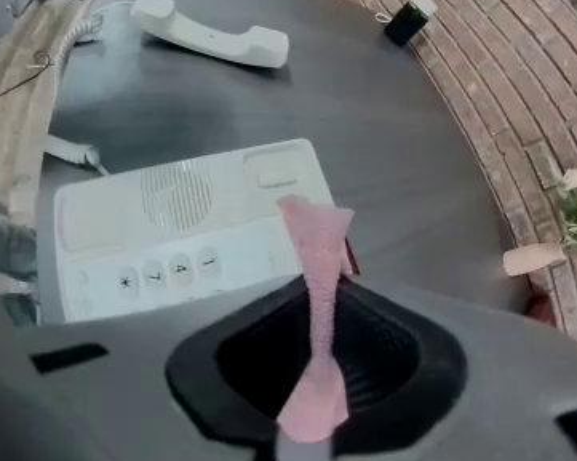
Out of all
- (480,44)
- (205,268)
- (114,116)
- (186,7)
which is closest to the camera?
(205,268)

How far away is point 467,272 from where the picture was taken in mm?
360

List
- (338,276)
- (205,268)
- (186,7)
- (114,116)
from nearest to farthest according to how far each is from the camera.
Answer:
(338,276), (205,268), (114,116), (186,7)

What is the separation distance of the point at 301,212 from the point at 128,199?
0.422 ft

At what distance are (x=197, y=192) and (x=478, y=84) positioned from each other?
2.315 ft

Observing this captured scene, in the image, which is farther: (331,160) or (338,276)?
(331,160)

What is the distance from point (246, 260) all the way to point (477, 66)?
71.9cm

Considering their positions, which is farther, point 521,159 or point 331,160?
point 521,159

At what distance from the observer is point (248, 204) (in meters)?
0.177

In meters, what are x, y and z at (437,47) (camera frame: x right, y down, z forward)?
(0.438, -0.516, 0.482)

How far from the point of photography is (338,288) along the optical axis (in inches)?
3.99

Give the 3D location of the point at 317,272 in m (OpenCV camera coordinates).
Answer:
(0.012, 0.018, 0.106)

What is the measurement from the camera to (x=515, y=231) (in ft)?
1.551

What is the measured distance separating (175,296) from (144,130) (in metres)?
0.158

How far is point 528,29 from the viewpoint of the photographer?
0.262m

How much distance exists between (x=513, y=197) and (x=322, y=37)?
605mm

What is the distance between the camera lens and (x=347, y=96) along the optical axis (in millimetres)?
341

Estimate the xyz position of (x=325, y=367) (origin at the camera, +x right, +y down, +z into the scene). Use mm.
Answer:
(15, 64, 112)

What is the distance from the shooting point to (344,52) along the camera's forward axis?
1.231ft

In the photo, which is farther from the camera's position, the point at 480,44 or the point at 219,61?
the point at 480,44

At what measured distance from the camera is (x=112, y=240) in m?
0.156

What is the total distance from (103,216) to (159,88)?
0.153m

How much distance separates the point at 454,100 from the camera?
50.3cm
